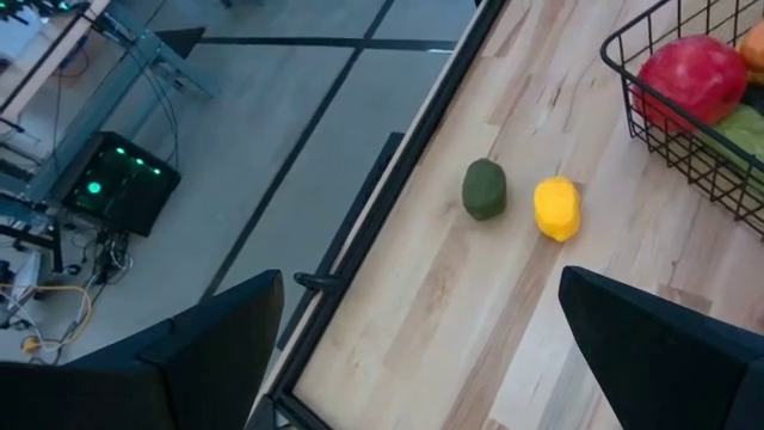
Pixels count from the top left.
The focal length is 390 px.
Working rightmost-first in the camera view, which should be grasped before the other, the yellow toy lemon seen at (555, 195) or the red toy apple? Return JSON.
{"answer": "the red toy apple"}

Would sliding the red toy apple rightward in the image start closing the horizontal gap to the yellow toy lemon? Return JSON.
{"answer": "no"}

